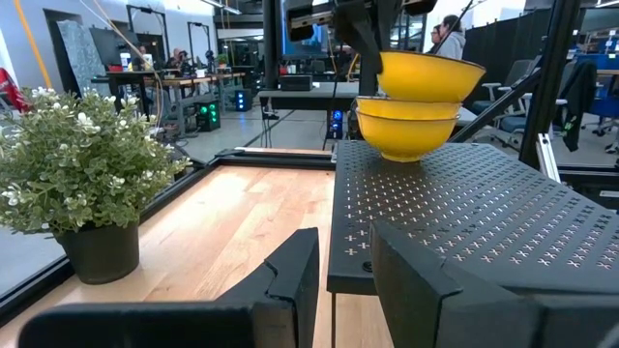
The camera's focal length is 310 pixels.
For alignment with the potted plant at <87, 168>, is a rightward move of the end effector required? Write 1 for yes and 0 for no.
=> 0
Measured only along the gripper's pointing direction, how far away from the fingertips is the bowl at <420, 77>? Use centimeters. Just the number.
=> 24.3
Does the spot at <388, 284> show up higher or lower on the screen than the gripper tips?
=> lower
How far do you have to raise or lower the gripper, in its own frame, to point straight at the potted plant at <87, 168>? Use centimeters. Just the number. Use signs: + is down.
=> 3.6
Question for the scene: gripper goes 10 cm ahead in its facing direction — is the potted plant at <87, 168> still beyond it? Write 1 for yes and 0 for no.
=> 1
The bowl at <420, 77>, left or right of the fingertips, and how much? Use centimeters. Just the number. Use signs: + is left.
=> -10.1
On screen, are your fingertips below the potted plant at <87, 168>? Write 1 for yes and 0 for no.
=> 1
